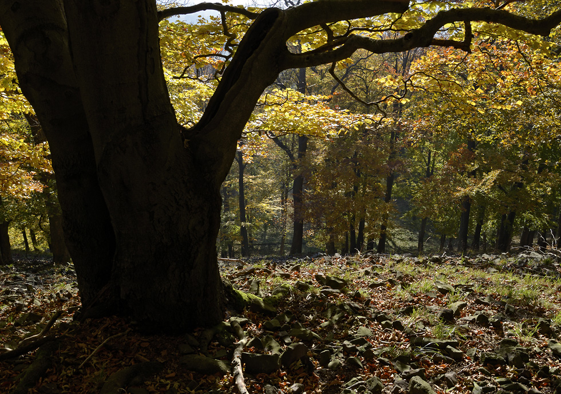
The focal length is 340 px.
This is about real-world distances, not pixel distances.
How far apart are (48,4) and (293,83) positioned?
21.0 metres

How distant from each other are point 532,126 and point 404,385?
10.6 m

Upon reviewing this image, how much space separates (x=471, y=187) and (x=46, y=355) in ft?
50.6

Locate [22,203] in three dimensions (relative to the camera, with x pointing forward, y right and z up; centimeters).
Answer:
(1112, -842, -20)

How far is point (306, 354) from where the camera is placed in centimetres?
304

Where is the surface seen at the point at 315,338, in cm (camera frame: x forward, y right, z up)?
(336, 34, -139)

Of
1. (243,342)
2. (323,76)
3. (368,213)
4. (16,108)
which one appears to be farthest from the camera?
(323,76)

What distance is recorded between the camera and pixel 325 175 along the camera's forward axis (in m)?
14.7

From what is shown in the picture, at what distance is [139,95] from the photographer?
2691 mm

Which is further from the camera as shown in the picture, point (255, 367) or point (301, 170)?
point (301, 170)

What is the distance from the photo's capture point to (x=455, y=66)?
664 centimetres

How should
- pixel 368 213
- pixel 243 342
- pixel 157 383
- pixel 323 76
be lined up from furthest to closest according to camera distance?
pixel 323 76, pixel 368 213, pixel 243 342, pixel 157 383

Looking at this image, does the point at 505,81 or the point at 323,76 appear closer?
the point at 505,81

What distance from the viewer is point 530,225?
53.6 ft

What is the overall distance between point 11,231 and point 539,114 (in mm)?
29450

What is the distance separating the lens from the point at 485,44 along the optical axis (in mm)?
7746

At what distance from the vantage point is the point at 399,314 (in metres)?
3.86

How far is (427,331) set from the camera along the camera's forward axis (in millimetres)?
3443

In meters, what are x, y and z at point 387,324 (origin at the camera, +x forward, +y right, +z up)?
(3.59, 1.13, -1.35)

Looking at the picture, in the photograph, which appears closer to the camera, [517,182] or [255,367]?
[255,367]

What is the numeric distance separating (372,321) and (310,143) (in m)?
15.7

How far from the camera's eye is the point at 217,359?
2863mm

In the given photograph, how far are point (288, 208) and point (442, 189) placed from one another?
10974mm
